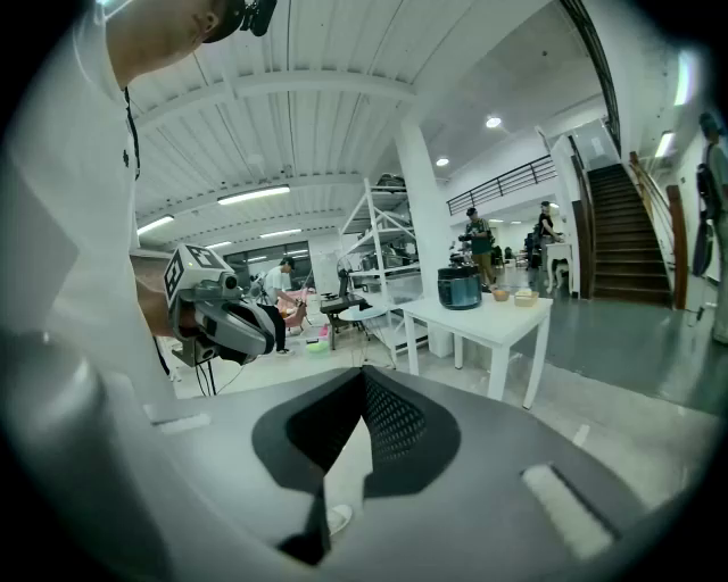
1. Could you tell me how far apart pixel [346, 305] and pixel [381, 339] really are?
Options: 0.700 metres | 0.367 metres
0.700 metres
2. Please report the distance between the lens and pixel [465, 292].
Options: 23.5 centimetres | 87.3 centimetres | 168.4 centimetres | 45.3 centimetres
87.3 centimetres
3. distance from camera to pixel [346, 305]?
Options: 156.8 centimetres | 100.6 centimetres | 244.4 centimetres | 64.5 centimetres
244.4 centimetres
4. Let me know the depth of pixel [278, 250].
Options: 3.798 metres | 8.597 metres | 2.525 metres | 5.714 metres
5.714 metres
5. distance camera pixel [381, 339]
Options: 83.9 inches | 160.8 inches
83.9 inches
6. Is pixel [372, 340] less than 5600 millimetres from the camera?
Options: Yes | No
Yes
